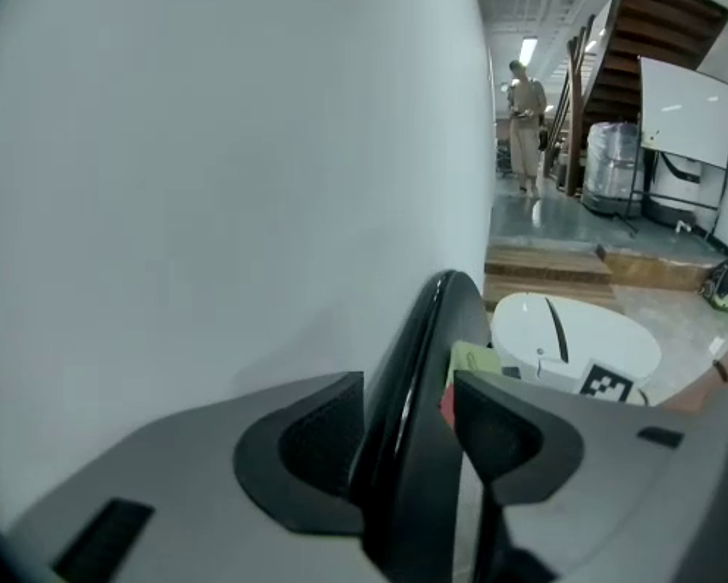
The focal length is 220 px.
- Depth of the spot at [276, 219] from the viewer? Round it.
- 8 centimetres.
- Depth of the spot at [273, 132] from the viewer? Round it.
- 7 centimetres.
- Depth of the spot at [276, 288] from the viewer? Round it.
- 9 centimetres.
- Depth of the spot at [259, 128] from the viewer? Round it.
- 6 centimetres.
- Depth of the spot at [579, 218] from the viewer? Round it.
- 167 centimetres.
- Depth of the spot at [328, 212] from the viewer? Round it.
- 10 centimetres.
